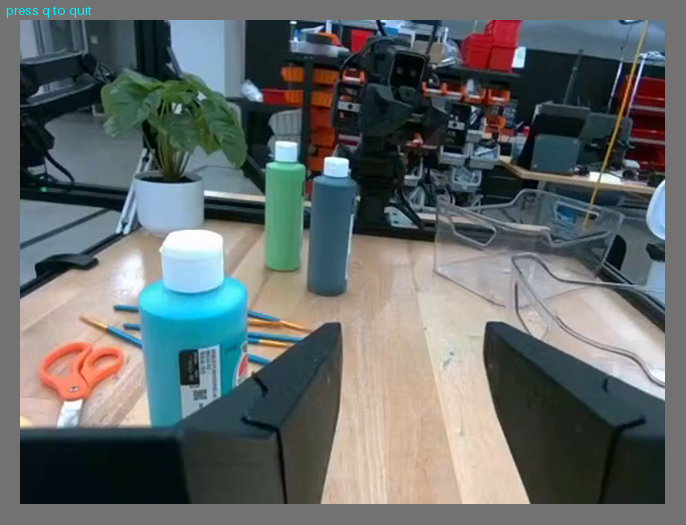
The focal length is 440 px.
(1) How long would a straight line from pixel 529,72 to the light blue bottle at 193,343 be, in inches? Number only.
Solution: 201.6
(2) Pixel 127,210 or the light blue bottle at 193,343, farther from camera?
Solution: pixel 127,210
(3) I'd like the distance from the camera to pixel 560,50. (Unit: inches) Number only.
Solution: 172.2
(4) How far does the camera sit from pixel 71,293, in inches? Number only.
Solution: 19.1
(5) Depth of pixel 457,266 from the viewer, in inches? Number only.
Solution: 23.2
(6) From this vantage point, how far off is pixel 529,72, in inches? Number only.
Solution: 174.6
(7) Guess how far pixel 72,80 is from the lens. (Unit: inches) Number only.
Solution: 34.8
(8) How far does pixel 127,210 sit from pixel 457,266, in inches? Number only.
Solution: 19.7
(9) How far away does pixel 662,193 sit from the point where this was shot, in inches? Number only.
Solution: 73.1
